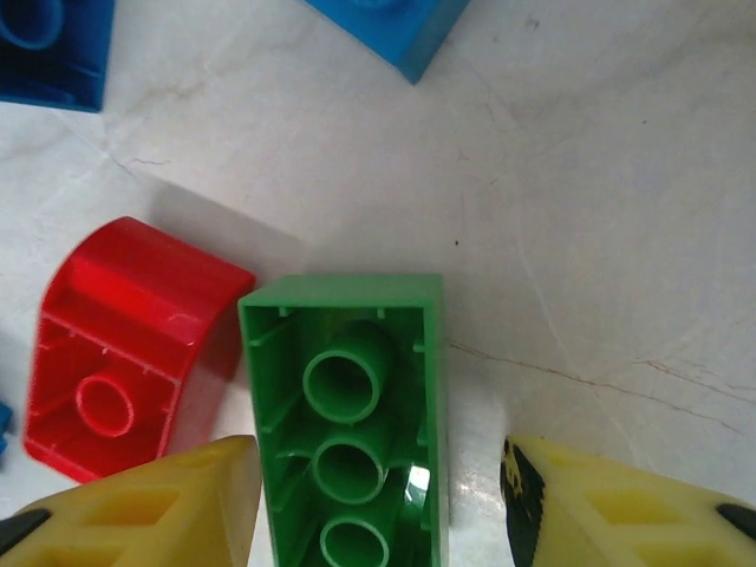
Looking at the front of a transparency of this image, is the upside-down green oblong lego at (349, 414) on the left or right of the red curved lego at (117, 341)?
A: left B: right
B: right
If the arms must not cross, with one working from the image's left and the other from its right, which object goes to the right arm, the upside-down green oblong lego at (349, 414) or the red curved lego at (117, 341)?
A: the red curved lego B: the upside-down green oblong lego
B: the upside-down green oblong lego
